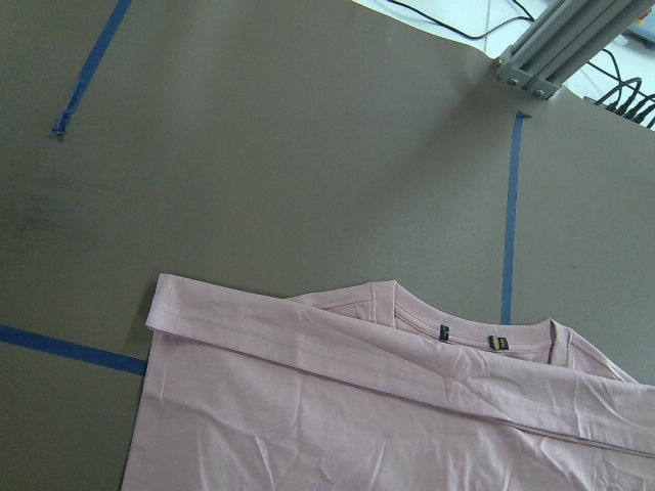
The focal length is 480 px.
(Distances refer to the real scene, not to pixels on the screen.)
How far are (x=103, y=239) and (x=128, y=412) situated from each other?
0.124 metres

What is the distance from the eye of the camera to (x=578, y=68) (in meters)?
0.479

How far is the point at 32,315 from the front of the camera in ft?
1.048

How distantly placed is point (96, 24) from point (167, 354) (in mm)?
287

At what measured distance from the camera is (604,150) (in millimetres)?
533

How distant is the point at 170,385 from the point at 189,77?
25.7 cm

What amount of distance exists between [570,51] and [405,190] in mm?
219

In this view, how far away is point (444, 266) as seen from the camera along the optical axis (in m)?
0.425

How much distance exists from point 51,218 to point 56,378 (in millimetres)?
114

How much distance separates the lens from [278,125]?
0.423m

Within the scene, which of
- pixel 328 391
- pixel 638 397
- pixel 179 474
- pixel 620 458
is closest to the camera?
pixel 179 474

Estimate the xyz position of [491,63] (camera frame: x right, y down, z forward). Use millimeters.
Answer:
(181, -204, 525)

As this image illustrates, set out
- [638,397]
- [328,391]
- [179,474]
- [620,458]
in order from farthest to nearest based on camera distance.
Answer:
1. [638,397]
2. [620,458]
3. [328,391]
4. [179,474]

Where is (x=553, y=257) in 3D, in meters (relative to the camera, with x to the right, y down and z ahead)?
(0.219, 0.009, 0.463)

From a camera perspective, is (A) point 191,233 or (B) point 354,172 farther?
(B) point 354,172

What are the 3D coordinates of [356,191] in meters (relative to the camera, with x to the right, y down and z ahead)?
(0.026, -0.050, 0.424)

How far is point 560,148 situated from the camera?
0.513 m

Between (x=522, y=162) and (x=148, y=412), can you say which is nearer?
(x=148, y=412)

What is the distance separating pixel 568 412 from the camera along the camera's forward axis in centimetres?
41.1

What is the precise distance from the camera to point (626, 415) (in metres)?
0.426

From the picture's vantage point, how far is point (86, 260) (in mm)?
341

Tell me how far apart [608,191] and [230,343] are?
0.430 m

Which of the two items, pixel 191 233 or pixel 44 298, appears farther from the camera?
pixel 191 233
